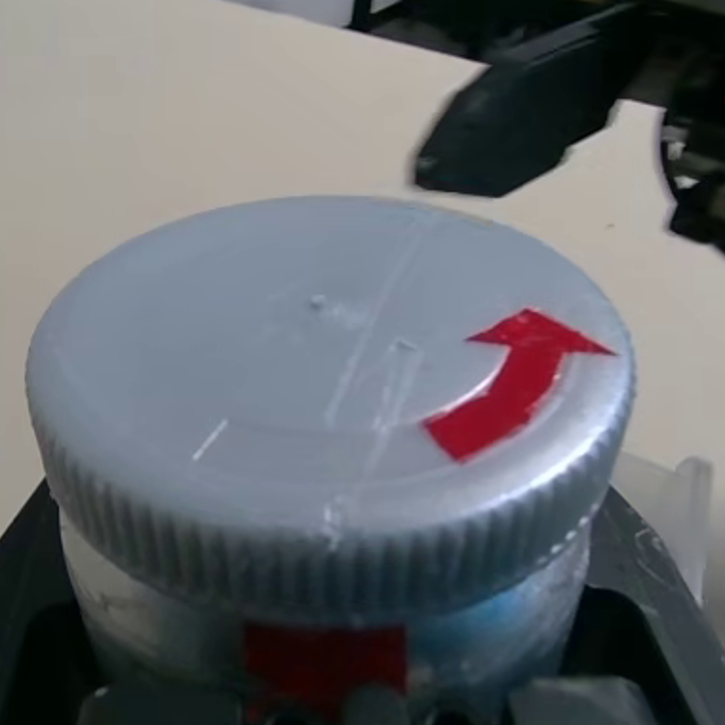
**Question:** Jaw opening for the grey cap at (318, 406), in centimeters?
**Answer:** Approx. 5.3 cm.

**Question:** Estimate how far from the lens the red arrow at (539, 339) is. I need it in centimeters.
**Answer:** Approx. 7.1 cm.

